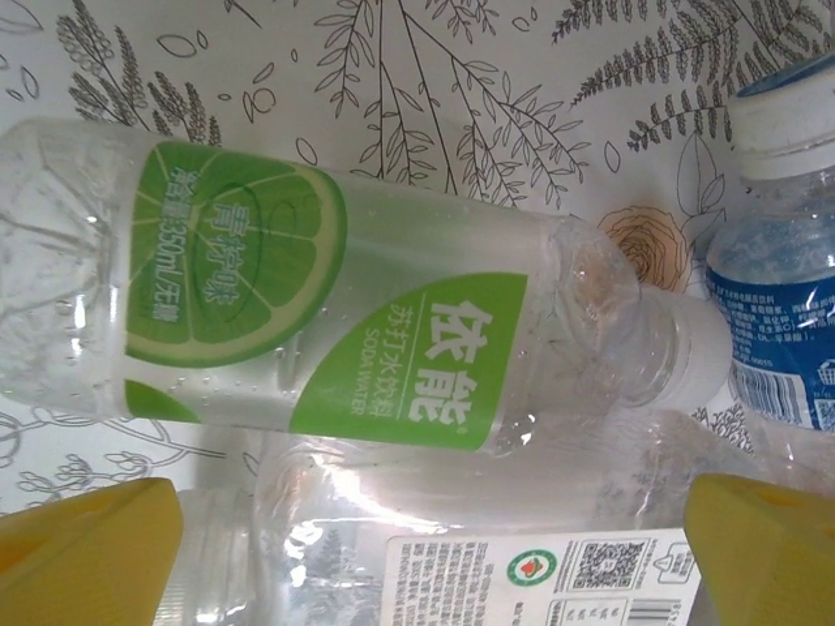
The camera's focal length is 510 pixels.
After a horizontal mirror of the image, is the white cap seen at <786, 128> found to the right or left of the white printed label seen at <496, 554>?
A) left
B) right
A

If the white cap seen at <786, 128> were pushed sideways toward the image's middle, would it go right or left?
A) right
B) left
B

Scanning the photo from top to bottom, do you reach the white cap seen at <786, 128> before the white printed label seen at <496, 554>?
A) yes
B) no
A

